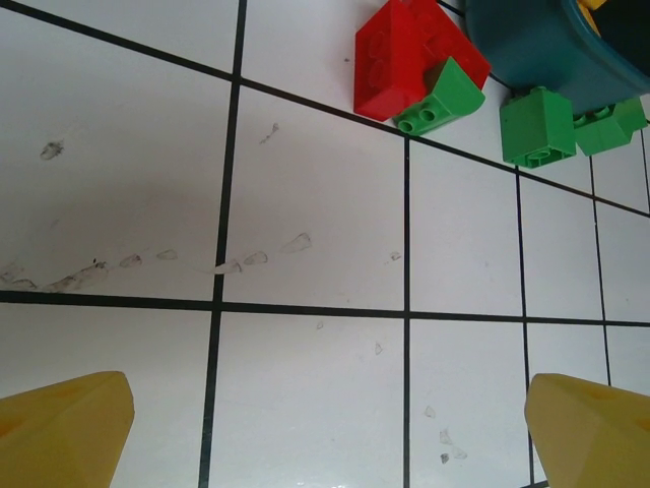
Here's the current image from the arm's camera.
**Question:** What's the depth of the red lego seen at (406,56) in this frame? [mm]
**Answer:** approximately 190 mm

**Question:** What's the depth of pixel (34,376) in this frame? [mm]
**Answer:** approximately 129 mm

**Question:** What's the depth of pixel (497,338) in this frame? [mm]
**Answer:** approximately 242 mm

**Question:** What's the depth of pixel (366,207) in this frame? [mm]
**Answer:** approximately 205 mm

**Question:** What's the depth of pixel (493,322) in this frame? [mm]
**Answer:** approximately 242 mm

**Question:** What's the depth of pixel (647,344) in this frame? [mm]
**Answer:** approximately 336 mm

